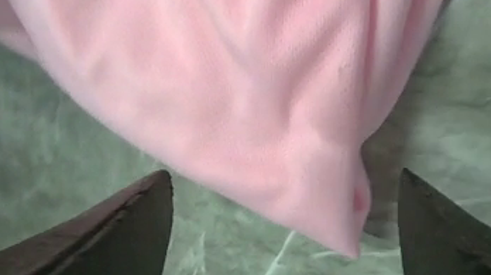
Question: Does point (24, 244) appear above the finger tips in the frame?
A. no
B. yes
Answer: A. no

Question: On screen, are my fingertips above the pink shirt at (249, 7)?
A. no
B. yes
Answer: A. no

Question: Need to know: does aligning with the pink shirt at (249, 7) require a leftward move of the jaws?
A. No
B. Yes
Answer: B. Yes

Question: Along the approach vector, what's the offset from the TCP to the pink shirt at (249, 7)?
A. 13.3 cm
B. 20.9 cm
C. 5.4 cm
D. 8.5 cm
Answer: C. 5.4 cm

